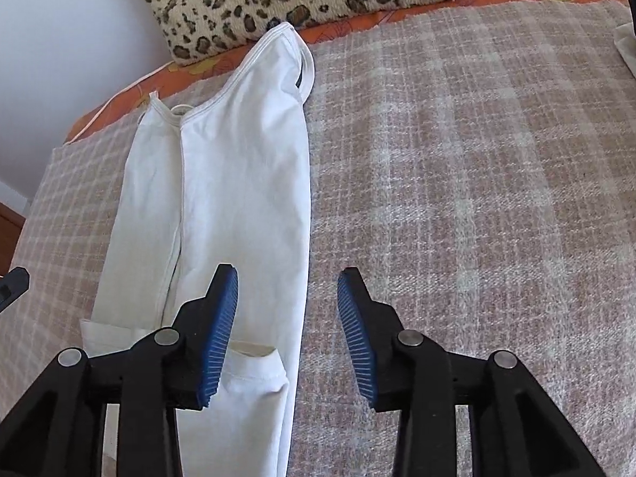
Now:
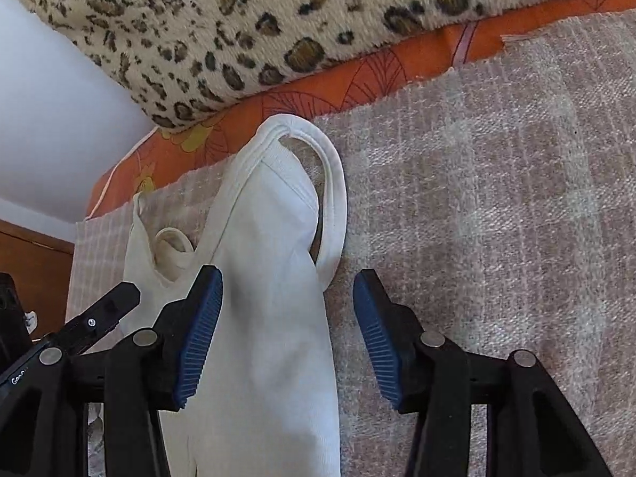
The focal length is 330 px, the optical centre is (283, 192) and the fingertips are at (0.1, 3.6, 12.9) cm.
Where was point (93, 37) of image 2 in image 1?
out of view
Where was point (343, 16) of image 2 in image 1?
out of view
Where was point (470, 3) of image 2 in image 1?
out of view
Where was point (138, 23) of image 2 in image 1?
out of view
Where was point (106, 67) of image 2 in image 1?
[154, 4]
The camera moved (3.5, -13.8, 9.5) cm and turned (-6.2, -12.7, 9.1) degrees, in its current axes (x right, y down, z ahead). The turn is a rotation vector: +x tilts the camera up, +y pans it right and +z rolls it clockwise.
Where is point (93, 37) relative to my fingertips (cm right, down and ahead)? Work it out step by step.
Same point in image 1: out of view, so can't triangulate
Depth by eye ~ 22.5 cm
Right of the camera ~ -16.3 cm
Down from the camera ~ -13.3 cm
From the fingertips = (right, down, depth) - fingertips = (-16.3, -13.3, 22.5) - (0.1, 3.6, 12.9) = (-16.4, -16.9, 9.6) cm
Is that point where the fingertips would close? no
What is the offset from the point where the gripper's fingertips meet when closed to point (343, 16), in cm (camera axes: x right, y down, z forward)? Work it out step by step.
Same point in image 1: out of view, so can't triangulate
Depth by eye ~ 14.9 cm
Right of the camera ~ 3.1 cm
Down from the camera ~ -9.0 cm
From the fingertips = (right, down, depth) - fingertips = (3.1, -9.0, 14.9) - (0.1, 3.6, 12.9) = (3.0, -12.6, 2.0) cm
Is that point where the fingertips would close? no
